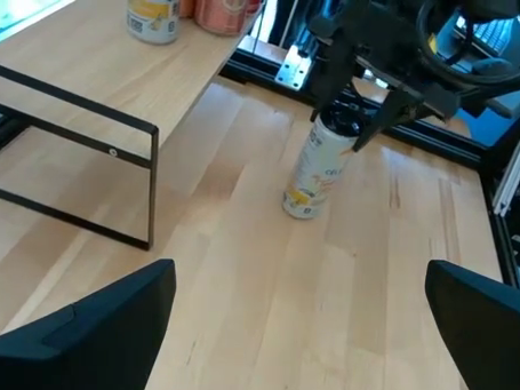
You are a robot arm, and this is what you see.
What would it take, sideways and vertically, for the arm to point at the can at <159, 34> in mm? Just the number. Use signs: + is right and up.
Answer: -132, 100
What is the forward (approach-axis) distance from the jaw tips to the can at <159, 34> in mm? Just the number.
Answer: 366
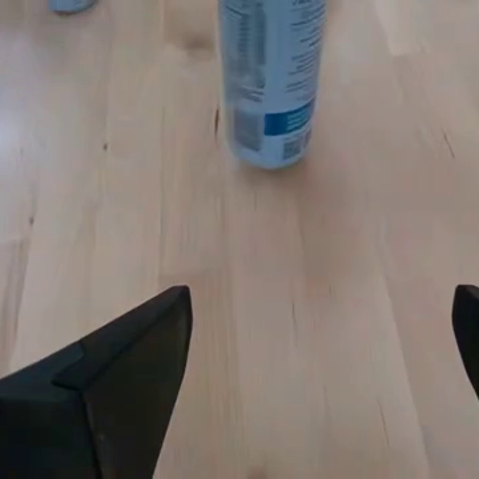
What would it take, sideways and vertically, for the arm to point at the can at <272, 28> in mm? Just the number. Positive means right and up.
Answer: -15, 77
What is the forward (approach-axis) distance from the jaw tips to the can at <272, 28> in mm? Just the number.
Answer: 131
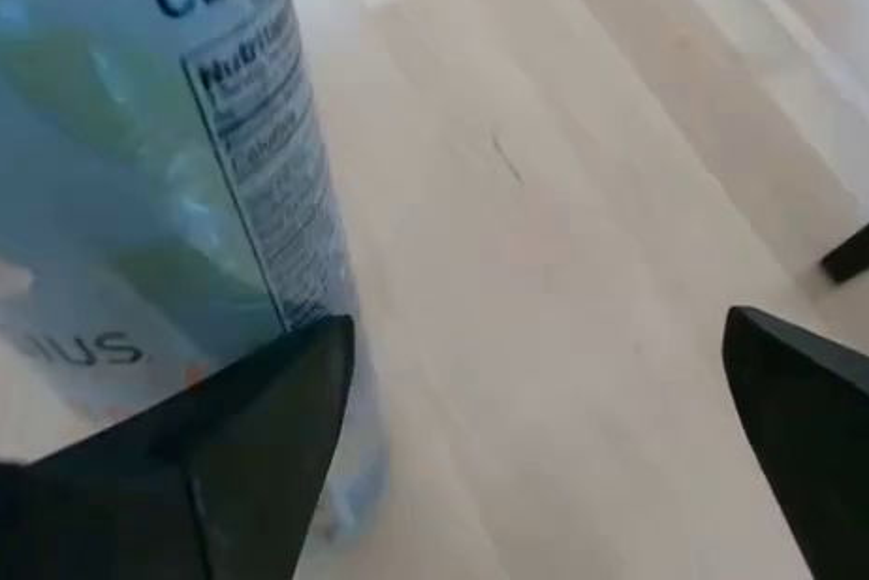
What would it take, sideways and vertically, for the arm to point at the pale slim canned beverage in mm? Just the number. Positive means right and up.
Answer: -52, 39
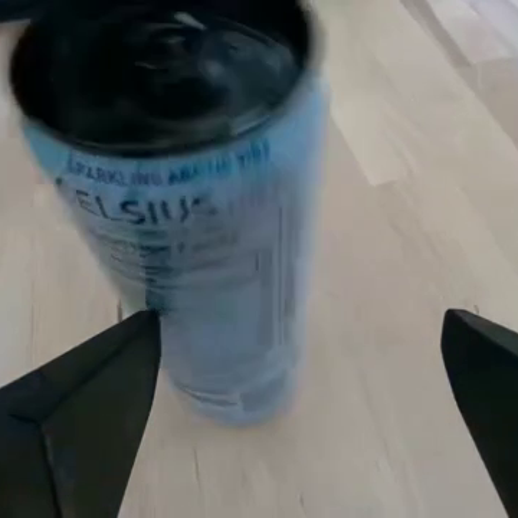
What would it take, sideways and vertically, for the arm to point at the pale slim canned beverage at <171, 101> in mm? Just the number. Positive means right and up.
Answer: -30, 52
